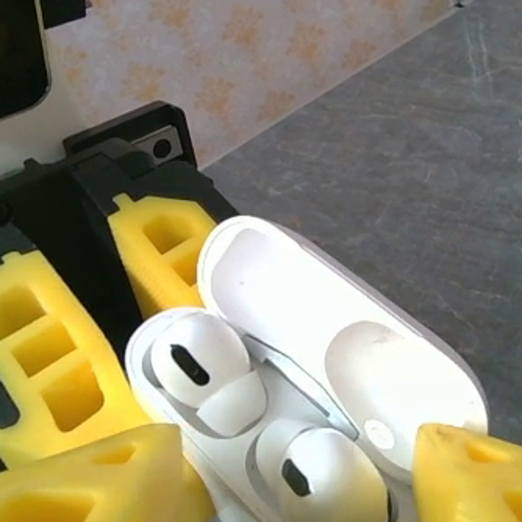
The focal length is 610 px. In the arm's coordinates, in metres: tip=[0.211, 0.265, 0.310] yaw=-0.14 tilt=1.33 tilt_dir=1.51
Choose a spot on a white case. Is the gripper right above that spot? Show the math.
White case: pixel (366, 360)
Where the gripper would land: (301, 452)
Error right in the picture ~ 0.011 m
Error up in the picture ~ 0.014 m
Picture right, in the arm's axes = (cos(yaw), sin(yaw)) = (cos(-0.14), sin(-0.14)) = (0.990, -0.140)
Picture up, in the arm's axes = (-sin(yaw), cos(yaw)) = (0.140, 0.990)
Move = error right * picture right + error up * picture up = 0.011 * (0.990, -0.140) + 0.014 * (0.140, 0.990) = (0.013, 0.012) m
New position = tip + move = (0.211, 0.265) + (0.013, 0.012) = (0.224, 0.277) m
Distance to move = sqrt(0.013**2 + 0.012**2) = 0.018 m
Lined up (within 0.02 m)? 0.018 < 0.02, so yes
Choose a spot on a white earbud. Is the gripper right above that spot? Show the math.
White earbud: pixel (200, 360)
Where the gripper would land: (301, 452)
Error right in the picture ~ -0.015 m
Error up in the picture ~ 0.015 m
Picture right, in the arm's axes = (cos(yaw), sin(yaw)) = (cos(-0.14), sin(-0.14)) = (0.990, -0.140)
Picture up, in the arm's axes = (-sin(yaw), cos(yaw)) = (0.140, 0.990)
Move = error right * picture right + error up * picture up = -0.015 * (0.990, -0.140) + 0.015 * (0.140, 0.990) = (-0.013, 0.017) m
New position = tip + move = (0.211, 0.265) + (-0.013, 0.017) = (0.198, 0.282) m
Distance to move = sqrt((-0.013)**2 + 0.017**2) = 0.021 m
Lined up (within 0.02 m)? 0.021 >= 0.02, so no
